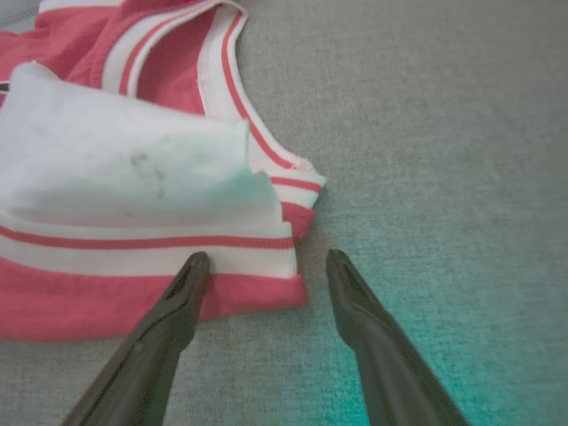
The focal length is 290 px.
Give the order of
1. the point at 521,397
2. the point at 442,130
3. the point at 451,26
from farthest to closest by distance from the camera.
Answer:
1. the point at 451,26
2. the point at 442,130
3. the point at 521,397

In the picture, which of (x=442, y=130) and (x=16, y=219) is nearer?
(x=16, y=219)

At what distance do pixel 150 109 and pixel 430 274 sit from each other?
0.11 metres

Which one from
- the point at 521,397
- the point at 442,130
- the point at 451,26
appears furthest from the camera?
the point at 451,26

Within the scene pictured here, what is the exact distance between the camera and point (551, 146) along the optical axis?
12.2 centimetres

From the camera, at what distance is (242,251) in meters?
0.10

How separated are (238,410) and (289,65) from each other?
159 mm

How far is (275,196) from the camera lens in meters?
0.10

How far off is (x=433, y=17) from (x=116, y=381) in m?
0.22

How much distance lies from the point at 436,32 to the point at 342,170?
0.10m

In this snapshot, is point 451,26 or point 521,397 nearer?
point 521,397

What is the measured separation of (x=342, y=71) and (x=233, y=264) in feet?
0.37

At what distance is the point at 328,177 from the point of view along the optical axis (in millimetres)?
125

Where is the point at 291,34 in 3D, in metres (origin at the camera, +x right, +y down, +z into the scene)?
(0.004, -0.101, 0.173)

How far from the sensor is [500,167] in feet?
0.39

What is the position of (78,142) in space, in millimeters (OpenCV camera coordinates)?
(-64, -22, 88)

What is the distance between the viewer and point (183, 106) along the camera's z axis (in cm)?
14.8

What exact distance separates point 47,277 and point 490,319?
15.6cm

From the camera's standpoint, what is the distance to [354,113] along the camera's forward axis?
13.9 cm

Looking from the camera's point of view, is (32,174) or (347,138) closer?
(32,174)

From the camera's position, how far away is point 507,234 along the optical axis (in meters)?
0.11

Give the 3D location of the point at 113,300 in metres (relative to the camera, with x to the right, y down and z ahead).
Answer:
(-0.063, 0.032, 0.101)

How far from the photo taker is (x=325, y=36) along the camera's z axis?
169 mm
